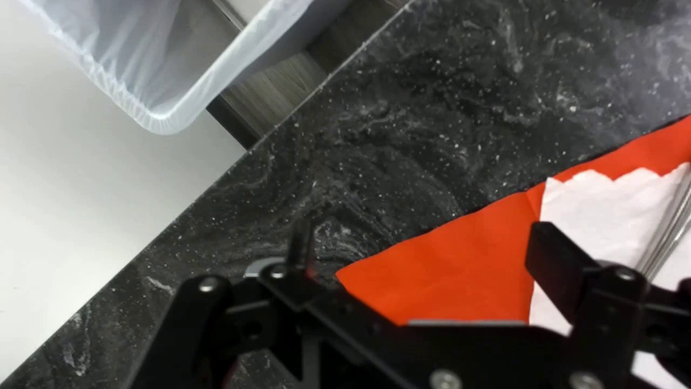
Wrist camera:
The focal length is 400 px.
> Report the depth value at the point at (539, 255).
15.0 cm
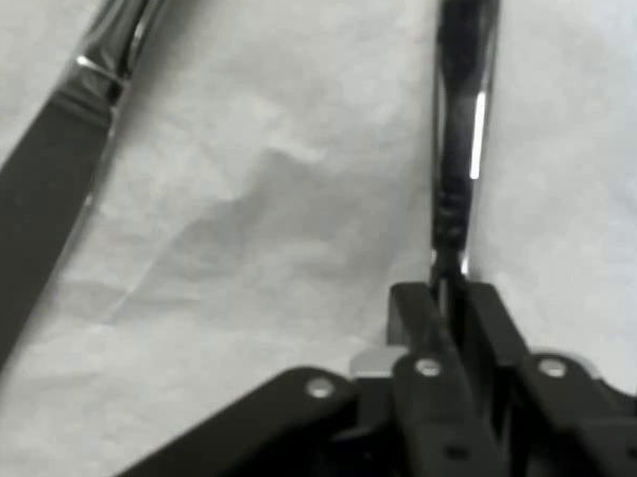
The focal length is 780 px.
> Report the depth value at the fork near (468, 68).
15.3 cm
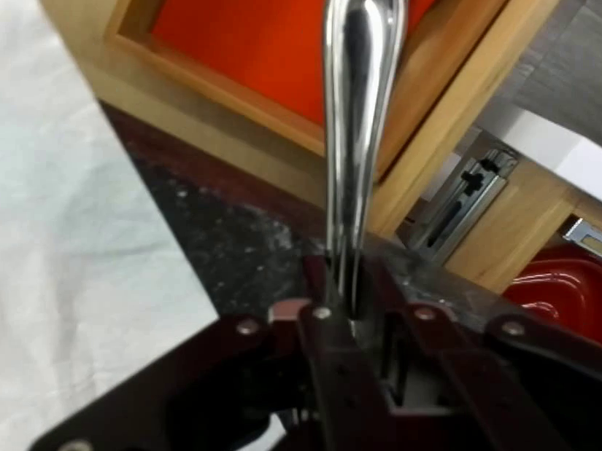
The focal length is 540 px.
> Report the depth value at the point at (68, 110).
16.5 cm
